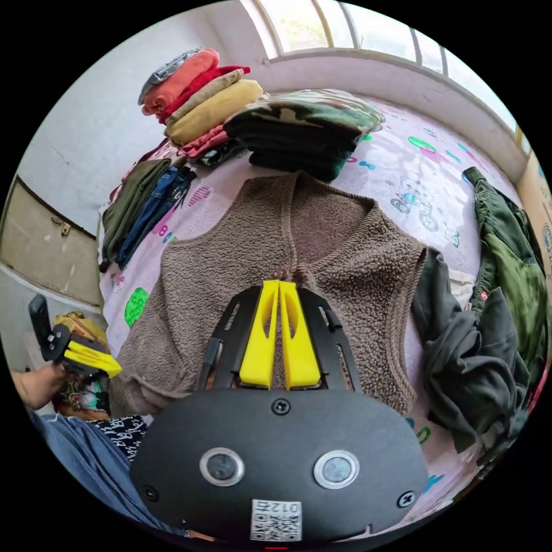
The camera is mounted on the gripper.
the point at 309,246 distance to camera	266 mm
the point at 330,242 z distance from camera	262 mm
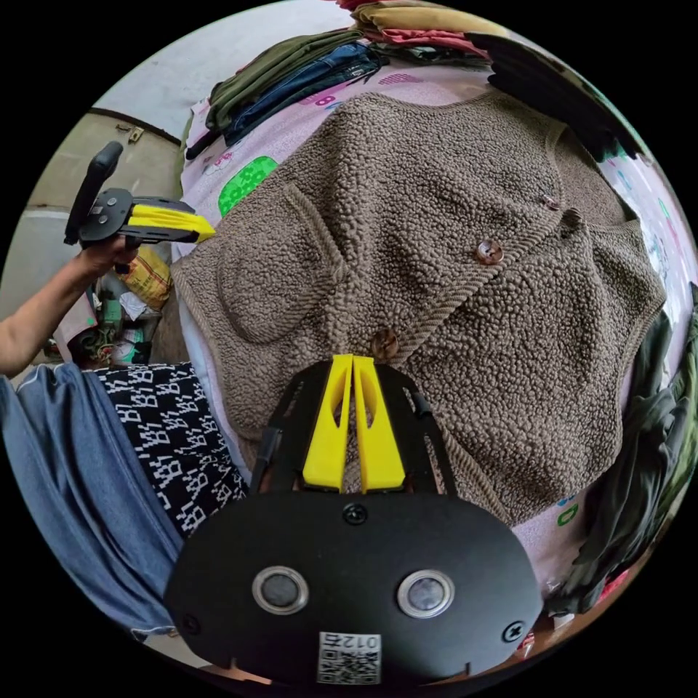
the point at 289,183 distance to camera	178 mm
the point at 465,449 z distance from camera	147 mm
